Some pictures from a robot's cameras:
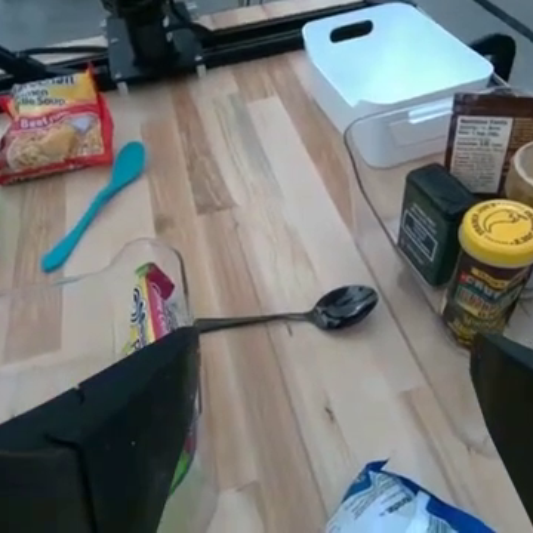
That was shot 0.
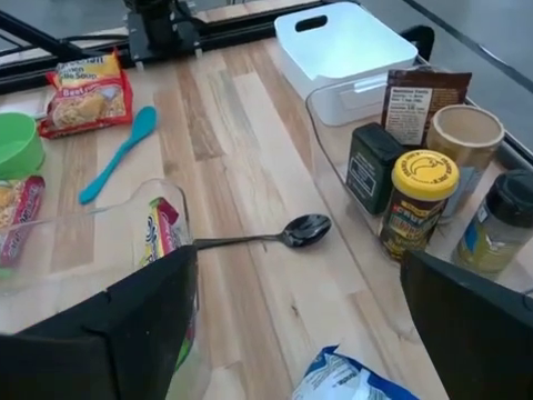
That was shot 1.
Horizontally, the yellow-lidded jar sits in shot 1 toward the right.
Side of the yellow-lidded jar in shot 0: right.
